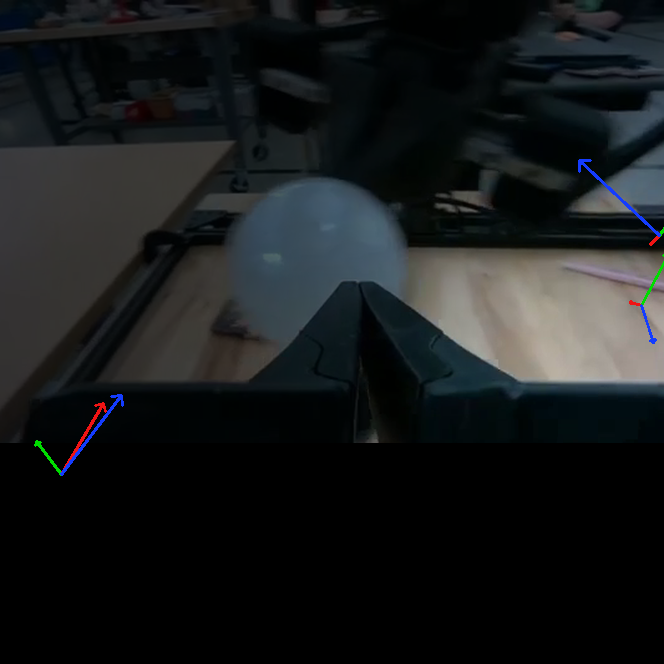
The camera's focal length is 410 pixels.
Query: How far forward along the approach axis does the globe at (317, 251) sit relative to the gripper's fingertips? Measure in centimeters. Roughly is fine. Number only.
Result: 2
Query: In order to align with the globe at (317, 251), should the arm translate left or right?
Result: left
